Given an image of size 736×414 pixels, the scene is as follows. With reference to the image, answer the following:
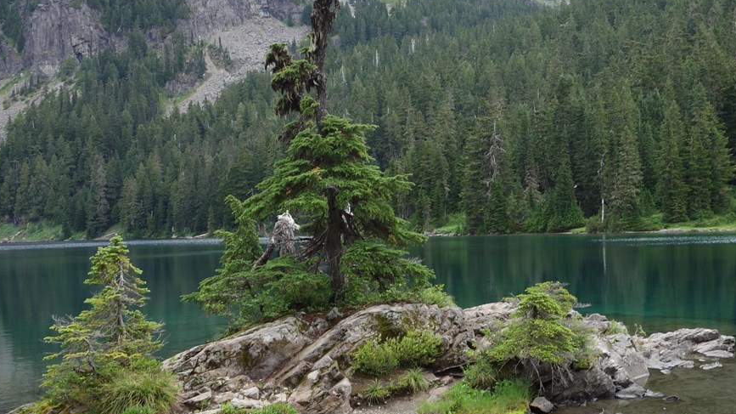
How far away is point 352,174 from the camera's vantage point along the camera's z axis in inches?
974

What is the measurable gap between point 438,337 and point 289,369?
16.5 ft

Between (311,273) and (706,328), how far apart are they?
1891cm

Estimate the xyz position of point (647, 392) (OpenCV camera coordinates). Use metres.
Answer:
(8.97, 6.00, 21.36)

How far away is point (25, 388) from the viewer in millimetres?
30877

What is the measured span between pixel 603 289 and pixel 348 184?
30132 millimetres

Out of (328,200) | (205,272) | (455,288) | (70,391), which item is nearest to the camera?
(70,391)

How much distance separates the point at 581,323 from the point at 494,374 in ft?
14.2

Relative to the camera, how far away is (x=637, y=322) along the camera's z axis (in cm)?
3492

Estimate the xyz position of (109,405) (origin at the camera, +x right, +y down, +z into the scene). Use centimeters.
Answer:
(-647, 508, 1935)

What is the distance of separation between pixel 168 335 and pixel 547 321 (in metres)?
25.8

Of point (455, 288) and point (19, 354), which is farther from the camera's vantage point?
point (455, 288)

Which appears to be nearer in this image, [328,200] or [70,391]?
[70,391]

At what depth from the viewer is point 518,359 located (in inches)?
865

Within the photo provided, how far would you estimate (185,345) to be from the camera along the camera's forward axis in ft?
123

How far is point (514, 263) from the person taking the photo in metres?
67.9

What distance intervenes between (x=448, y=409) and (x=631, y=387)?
257 inches

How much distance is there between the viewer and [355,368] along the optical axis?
887 inches

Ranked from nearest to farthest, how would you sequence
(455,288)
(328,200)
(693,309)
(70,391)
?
(70,391) < (328,200) < (693,309) < (455,288)

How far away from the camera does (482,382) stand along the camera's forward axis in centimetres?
2150

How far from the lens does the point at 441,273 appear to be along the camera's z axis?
6413cm

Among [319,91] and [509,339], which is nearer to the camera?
[509,339]

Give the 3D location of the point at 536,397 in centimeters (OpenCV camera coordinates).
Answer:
(513, 582, 2078)
